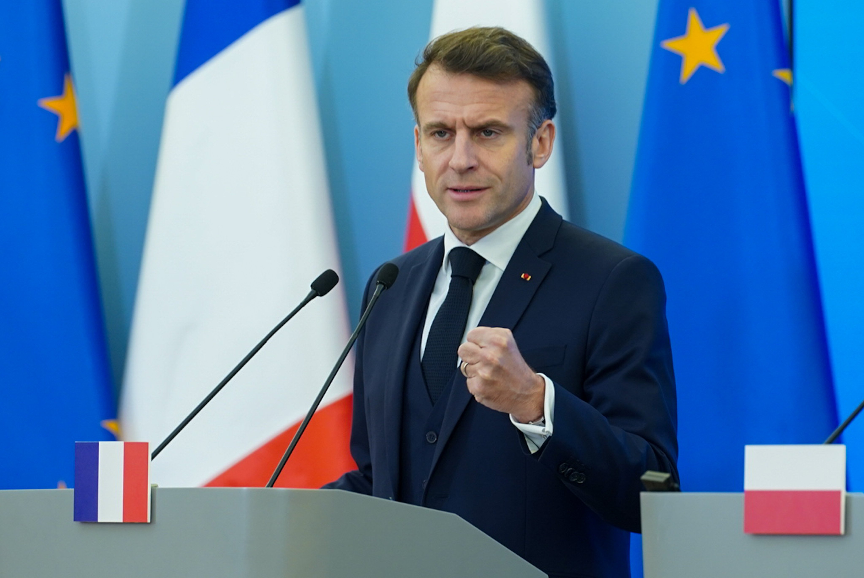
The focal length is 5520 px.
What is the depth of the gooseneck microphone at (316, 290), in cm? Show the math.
Edge pixels: (150, 457), (335, 272)
Actual span parallel to the image plane ≈ 27.7 cm
Span in the image = √((335 − 150)² + (457 − 272)²) = 262 px
Depth = focal length × actual span / span in the image = 5520 × 27.7 / 262 = 583.6 cm
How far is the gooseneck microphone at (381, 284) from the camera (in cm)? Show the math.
Edge pixels: (390, 262), (272, 486)
Actual span parallel to the image plane ≈ 26.6 cm
Span in the image = √((390 − 272)² + (486 − 262)²) = 253 px
Depth = focal length × actual span / span in the image = 5520 × 26.6 / 253 = 580.4 cm
